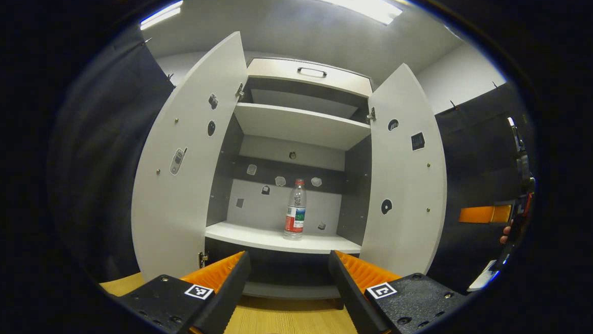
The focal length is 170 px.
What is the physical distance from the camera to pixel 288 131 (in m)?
0.615

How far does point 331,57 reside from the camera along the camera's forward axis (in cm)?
136.5

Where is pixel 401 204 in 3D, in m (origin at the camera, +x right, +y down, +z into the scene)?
(0.238, 0.092, 0.300)

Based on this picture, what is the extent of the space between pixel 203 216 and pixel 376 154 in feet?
1.711

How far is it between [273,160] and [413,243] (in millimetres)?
616

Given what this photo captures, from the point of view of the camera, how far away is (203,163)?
1.093 ft

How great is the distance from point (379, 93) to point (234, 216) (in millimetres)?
765

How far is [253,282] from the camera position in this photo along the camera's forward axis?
441 mm

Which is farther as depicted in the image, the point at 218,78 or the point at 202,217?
the point at 202,217

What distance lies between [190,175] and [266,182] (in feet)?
1.346

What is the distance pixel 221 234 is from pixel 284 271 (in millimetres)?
377

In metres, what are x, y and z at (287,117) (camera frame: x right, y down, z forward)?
(-0.029, -0.184, 0.504)

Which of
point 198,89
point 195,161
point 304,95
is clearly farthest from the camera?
point 304,95

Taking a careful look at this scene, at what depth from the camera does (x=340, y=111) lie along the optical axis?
0.641 meters

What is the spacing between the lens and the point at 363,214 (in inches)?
18.67

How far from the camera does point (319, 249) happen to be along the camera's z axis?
16.08 inches

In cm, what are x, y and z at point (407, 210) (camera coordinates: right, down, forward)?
(23.9, 10.0, 27.7)

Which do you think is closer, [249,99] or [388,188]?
[388,188]

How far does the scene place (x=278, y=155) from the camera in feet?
2.328

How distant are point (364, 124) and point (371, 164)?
150 millimetres

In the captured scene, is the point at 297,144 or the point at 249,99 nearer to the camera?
the point at 249,99

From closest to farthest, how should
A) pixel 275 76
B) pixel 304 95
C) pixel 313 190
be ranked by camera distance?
1. pixel 275 76
2. pixel 304 95
3. pixel 313 190

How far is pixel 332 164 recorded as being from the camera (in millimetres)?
730
